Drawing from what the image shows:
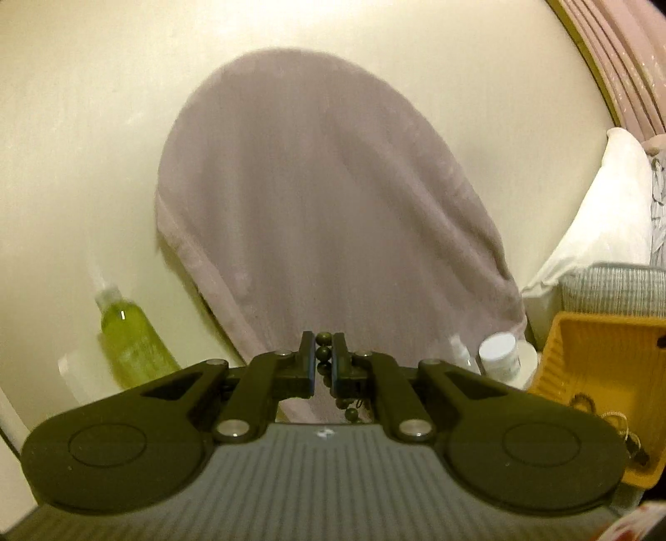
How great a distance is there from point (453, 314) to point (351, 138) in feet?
0.921

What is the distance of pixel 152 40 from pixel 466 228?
0.543m

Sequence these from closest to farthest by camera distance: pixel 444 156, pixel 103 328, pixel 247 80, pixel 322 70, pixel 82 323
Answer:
pixel 103 328 < pixel 82 323 < pixel 247 80 < pixel 322 70 < pixel 444 156

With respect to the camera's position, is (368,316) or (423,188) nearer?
(368,316)

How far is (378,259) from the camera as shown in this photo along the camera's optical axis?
14.67 inches

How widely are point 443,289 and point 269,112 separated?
32.3 centimetres

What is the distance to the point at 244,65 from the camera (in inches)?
12.74

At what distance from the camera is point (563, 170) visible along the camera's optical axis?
70.0 cm

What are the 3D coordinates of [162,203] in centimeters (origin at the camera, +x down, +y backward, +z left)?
(-6.4, -28.9, 17.0)

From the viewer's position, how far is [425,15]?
0.514 meters

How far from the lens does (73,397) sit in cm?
25.1

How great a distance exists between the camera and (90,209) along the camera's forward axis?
0.277 meters

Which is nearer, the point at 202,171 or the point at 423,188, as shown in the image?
the point at 202,171

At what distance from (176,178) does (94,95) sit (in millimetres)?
194

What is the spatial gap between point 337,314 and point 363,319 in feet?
0.113

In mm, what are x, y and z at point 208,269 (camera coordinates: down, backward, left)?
(5, -298, 117)

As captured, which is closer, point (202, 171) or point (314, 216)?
point (202, 171)

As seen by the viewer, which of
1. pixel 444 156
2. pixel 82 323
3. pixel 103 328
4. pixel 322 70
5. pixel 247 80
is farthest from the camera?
pixel 444 156

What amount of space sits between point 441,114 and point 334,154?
28.2cm

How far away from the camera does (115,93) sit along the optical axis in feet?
0.942

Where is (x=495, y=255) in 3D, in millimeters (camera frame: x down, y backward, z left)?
(-15, -455, -279)

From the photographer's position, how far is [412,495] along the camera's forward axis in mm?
40

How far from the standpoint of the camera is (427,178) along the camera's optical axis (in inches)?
16.21
